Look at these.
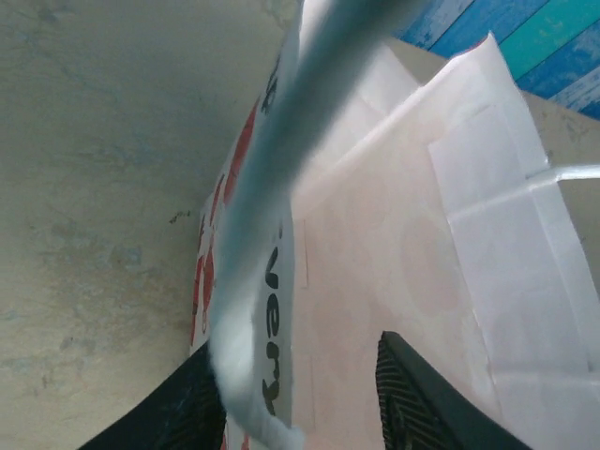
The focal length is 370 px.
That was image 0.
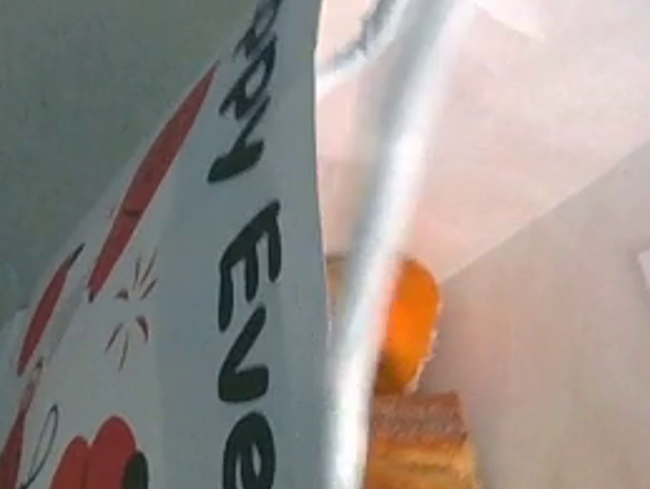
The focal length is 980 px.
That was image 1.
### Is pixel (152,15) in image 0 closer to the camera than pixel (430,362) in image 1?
No

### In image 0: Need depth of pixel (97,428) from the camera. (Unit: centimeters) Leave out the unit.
5.4

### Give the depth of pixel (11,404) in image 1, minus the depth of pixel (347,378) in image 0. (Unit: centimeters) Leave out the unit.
-9.4

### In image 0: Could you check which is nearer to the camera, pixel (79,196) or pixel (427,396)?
pixel (427,396)

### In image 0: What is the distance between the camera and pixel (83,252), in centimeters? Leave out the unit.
30.5

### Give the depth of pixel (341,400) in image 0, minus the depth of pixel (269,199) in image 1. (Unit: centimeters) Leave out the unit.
21.2

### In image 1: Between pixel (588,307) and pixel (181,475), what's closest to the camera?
pixel (181,475)

